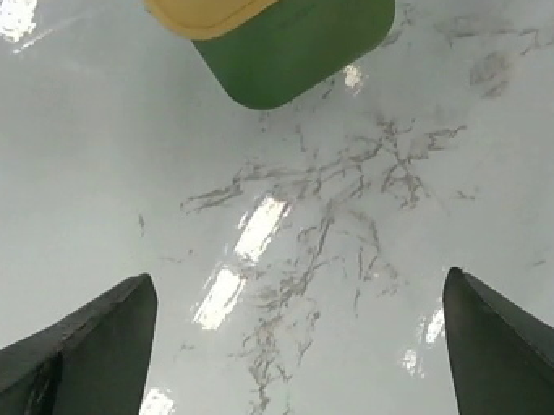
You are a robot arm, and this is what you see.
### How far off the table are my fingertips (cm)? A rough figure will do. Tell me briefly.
The drop is 5 cm.

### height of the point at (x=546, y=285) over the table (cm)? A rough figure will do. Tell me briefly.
Its height is 0 cm.

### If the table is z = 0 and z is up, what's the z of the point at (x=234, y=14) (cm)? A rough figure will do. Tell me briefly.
Its height is 8 cm.

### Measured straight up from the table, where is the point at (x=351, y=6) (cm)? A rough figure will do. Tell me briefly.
Its height is 3 cm.

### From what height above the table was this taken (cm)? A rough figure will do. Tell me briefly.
The camera is at 18 cm.

